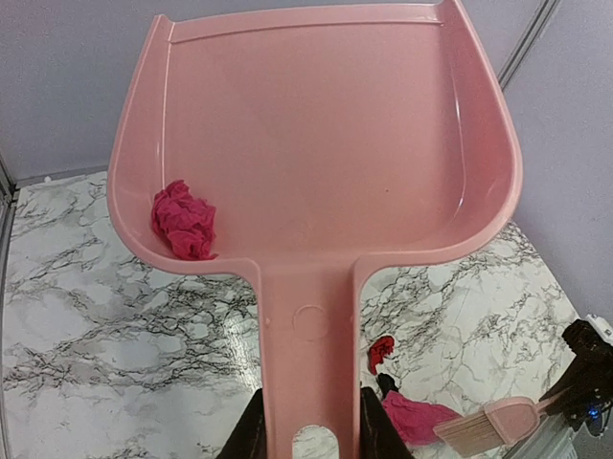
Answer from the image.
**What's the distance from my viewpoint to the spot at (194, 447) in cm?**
About 29.9 cm

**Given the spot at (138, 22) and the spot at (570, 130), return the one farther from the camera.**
The spot at (570, 130)

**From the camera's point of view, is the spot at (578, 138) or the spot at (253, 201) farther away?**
The spot at (578, 138)

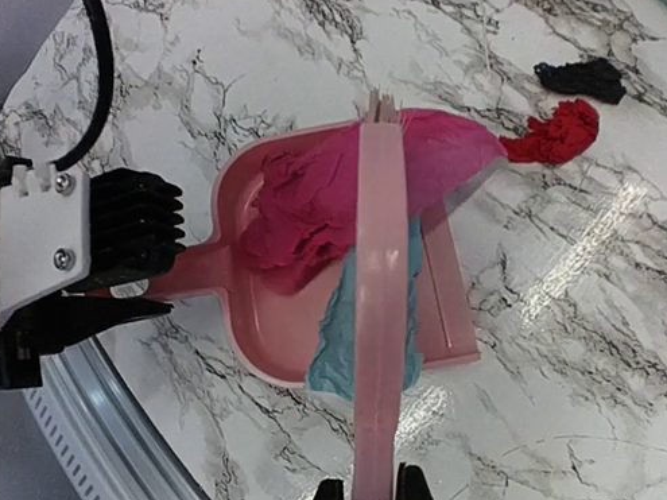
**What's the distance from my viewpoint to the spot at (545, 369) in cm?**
About 22.5 cm

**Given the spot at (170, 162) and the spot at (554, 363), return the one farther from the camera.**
The spot at (170, 162)

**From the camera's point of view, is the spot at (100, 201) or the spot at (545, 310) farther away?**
The spot at (545, 310)

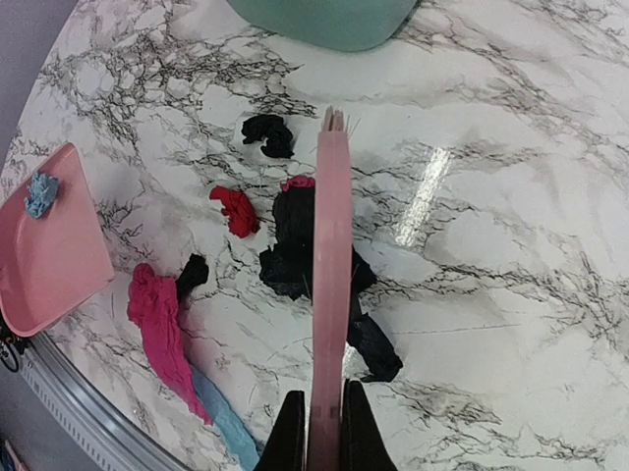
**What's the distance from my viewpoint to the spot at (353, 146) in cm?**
About 27.1 cm

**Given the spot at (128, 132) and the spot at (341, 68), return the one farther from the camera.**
The spot at (128, 132)

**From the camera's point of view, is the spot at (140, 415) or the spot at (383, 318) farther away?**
The spot at (140, 415)

